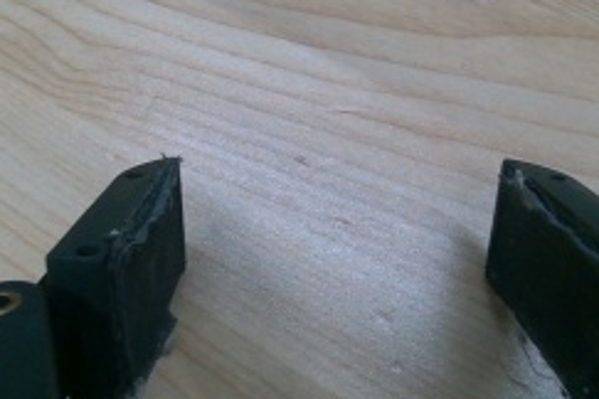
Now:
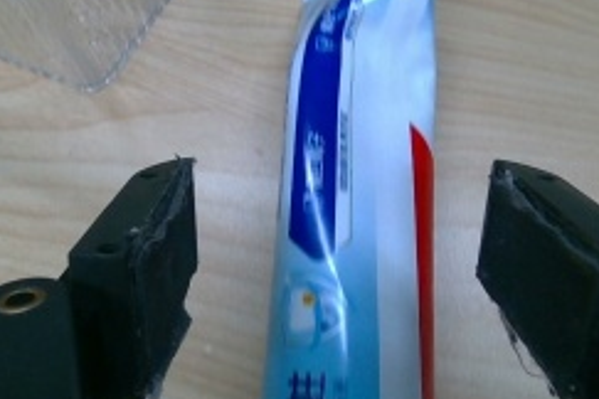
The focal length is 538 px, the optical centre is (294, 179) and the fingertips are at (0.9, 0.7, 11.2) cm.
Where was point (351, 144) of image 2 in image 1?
out of view
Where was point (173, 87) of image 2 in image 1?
[585, 9]
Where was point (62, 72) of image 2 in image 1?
out of view
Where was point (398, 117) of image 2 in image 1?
out of view
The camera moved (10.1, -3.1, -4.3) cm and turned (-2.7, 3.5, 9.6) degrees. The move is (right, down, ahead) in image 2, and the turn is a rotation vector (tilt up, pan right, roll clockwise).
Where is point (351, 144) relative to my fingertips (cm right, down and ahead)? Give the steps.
Same point in image 1: out of view, so can't triangulate
Depth ≈ 13.4 cm
Right of the camera = (x − centre x) × depth ÷ focal length = (351 − 294) × 13.4 ÷ 538 = 1.4 cm
Down from the camera = (y − centre y) × depth ÷ focal length = (144 − 179) × 13.4 ÷ 538 = -0.9 cm
Offset = (right, down, depth) − fingertips = (1.4, -0.9, 13.4) − (0.9, 0.7, 11.2) = (0.5, -1.6, 2.2) cm
If I closed now, would that point be between the fingertips? no
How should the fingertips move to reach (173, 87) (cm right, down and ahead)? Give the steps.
Same point in image 1: (585, 9)
Lens distortion: small
With the camera's turn undone = (585, 9) rotated by (2.7, -3.5, -9.6) degrees = (515, -57)
Shift in x = 515 − 173 = 342 px
Pixels from centre = 515 − 294 = 221 px
Depth = (focal length × move right − pixels from centre × move ahead) ÷ shift = (538 × 10.1 − 221 × (-4.3)) ÷ 342 = (5433.8 − (-950.3)) ÷ 342 = 6384.1 ÷ 342 = 18.7 cm
Right of the camera = (x − centre x) × depth ÷ focal length = (173 − 294) × 18.7 ÷ 538 = -4.2 cm
Down from the camera = (y − centre y) × depth ÷ focal length = (87 − 179) × 18.7 ÷ 538 = -3.2 cm
Offset = (right, down, depth) − fingertips = (-4.2, -3.2, 18.7) − (0.9, 0.7, 11.2) = (-5.1, -3.9, 7.5) cm
If I closed now, would that point be between the fingertips? no
